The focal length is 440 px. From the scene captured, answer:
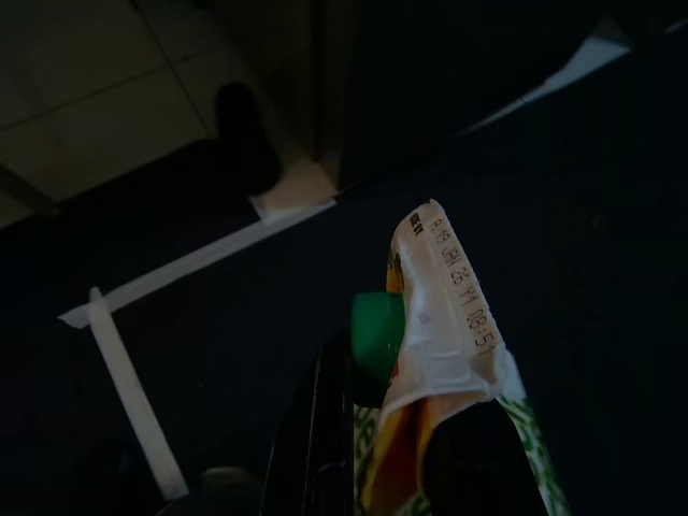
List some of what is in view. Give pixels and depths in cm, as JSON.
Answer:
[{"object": "green-capped white juice carton", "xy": [447, 364], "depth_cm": 7.4}]

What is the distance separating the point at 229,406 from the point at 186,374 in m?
0.08

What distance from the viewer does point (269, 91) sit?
806mm

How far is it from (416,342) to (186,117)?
2.714 feet

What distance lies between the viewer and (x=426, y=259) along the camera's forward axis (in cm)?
9.1

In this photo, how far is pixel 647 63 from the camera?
0.92m

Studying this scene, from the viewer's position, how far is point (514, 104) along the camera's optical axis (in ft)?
2.84

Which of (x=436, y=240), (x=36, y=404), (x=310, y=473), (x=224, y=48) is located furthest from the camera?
(x=224, y=48)

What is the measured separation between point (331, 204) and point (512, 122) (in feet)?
1.33

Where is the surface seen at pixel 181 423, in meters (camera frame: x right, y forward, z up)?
(-0.239, 0.641, -0.252)

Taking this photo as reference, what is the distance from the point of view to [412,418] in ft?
0.24

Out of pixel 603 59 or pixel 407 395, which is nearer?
pixel 407 395

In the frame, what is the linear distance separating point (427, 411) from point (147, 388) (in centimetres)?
68.2

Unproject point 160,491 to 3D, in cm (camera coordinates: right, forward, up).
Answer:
(-25.8, 61.4, -33.9)

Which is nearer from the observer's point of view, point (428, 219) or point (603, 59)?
point (428, 219)

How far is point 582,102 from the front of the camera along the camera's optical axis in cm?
88.4

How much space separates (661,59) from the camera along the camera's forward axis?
0.92 metres

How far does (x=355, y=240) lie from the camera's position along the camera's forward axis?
2.437 feet
